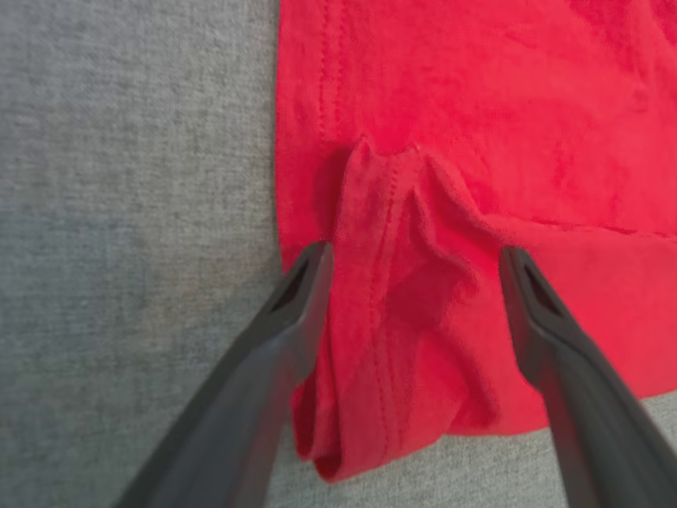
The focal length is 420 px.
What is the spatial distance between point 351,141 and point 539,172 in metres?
0.076

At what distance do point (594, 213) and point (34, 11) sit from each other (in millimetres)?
183

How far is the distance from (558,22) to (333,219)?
0.121 m

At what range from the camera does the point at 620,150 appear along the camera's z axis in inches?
6.26

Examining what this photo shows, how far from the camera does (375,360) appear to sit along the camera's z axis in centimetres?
11.8

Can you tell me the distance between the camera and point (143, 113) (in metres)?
0.104

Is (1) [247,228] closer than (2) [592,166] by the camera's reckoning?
Yes

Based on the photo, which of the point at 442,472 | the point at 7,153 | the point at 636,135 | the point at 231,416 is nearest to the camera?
the point at 231,416

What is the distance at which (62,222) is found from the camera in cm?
10.0

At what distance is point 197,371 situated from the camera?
111 mm

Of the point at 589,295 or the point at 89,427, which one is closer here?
the point at 89,427

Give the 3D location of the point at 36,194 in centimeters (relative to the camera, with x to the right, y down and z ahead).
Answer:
(-6.4, -1.3, 9.8)

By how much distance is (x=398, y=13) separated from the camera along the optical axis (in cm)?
12.0

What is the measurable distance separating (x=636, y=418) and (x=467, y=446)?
0.314 feet

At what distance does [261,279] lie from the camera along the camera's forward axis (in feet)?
0.379

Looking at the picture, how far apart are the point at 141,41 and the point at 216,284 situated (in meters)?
0.060

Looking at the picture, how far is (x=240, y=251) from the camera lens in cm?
11.3

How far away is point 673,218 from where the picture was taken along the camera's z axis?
0.577 feet

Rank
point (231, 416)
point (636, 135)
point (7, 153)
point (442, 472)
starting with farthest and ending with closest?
1. point (636, 135)
2. point (442, 472)
3. point (7, 153)
4. point (231, 416)

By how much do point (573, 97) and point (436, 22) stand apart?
64 mm

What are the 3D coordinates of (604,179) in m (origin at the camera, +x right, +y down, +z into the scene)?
(0.108, -0.030, 0.157)

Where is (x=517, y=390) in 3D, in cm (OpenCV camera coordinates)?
(5.7, 4.4, 12.9)

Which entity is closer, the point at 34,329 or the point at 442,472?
the point at 34,329
